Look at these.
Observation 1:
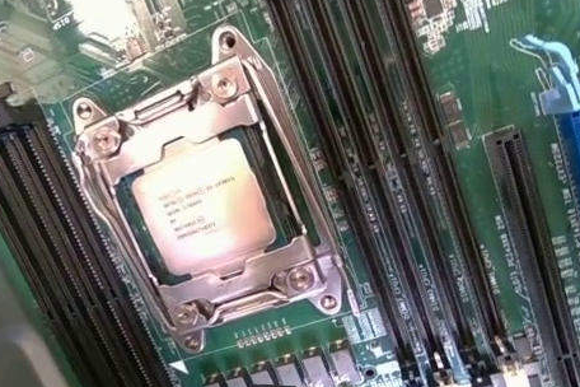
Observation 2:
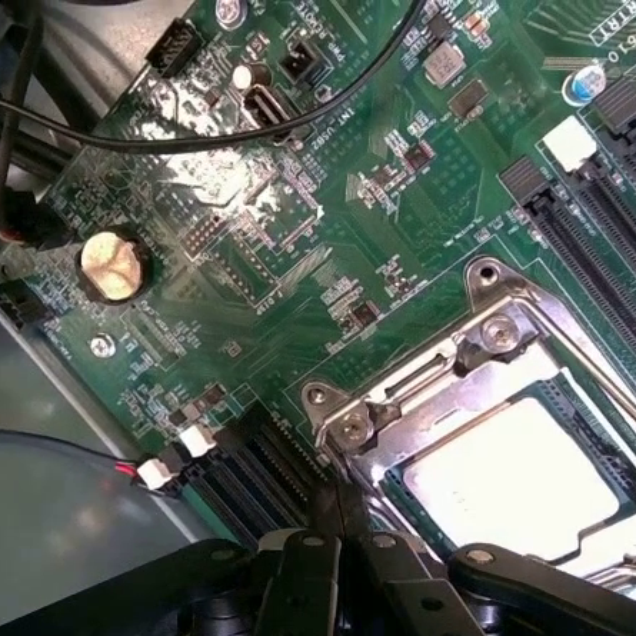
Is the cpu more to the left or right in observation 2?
right
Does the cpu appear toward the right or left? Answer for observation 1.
left
